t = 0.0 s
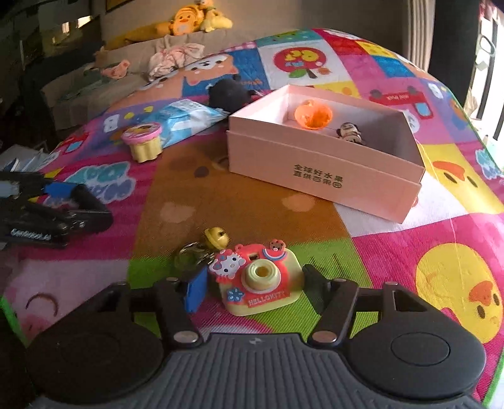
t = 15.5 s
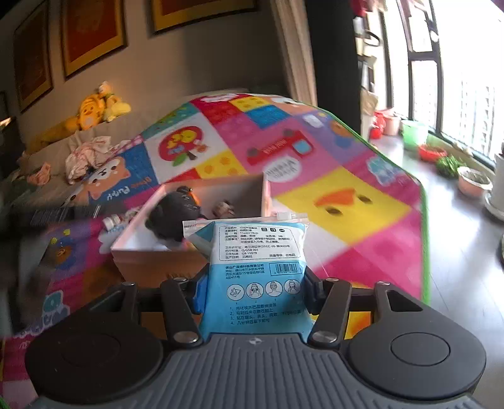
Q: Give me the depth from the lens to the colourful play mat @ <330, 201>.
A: 16.7 inches or so.
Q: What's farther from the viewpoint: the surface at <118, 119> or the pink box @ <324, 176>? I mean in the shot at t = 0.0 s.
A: the surface at <118, 119>
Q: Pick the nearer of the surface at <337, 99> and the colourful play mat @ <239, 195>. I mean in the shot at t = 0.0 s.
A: Looks like the colourful play mat @ <239, 195>.
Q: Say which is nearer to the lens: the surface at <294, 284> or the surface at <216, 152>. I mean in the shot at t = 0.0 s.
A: The surface at <294, 284> is in front.
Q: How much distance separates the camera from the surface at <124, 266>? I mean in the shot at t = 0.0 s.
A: Its depth is about 6.8 inches.
